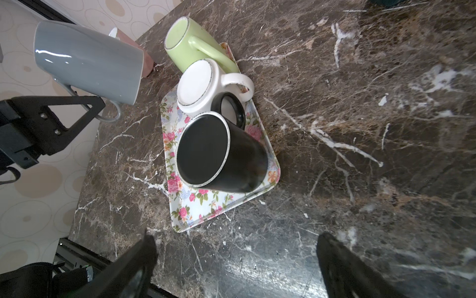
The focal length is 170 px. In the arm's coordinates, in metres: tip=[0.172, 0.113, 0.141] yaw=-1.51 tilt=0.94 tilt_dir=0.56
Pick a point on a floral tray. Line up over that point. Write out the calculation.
Floral tray: pixel (195, 205)
Spot straight below the gripper: (297, 223)
Error right in the picture ≈ -0.166 m
Error up in the picture ≈ 0.021 m
Picture right, in the arm's axes = (cos(yaw), sin(yaw)) = (cos(-1.51), sin(-1.51)) = (0.061, -0.998)
Picture up, in the arm's axes = (-sin(yaw), cos(yaw)) = (0.998, 0.061)
Move = error right × picture right + error up × picture up = -0.166 × (0.061, -0.998) + 0.021 × (0.998, 0.061) = (0.011, 0.167) m
New position = tip + move = (0.172, 0.113) + (0.011, 0.167) = (0.183, 0.280) m
Length of the move = √(0.011² + 0.167²) = 0.167 m
Lined up before the move (within 0.02 m)? 0.167 ≥ 0.02, so no
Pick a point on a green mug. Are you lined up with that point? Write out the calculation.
Green mug: pixel (191, 45)
Spot straight below the gripper: (297, 223)
Error right in the picture ≈ -0.103 m
Error up in the picture ≈ 0.235 m
Picture right, in the arm's axes = (cos(yaw), sin(yaw)) = (cos(-1.51), sin(-1.51)) = (0.061, -0.998)
Picture up, in the arm's axes = (-sin(yaw), cos(yaw)) = (0.998, 0.061)
Move = error right × picture right + error up × picture up = -0.103 × (0.061, -0.998) + 0.235 × (0.998, 0.061) = (0.228, 0.117) m
New position = tip + move = (0.172, 0.113) + (0.228, 0.117) = (0.400, 0.230) m
Length of the move = √(0.228² + 0.117²) = 0.256 m
Lined up (within 0.02 m)? 0.256 ≥ 0.02, so no
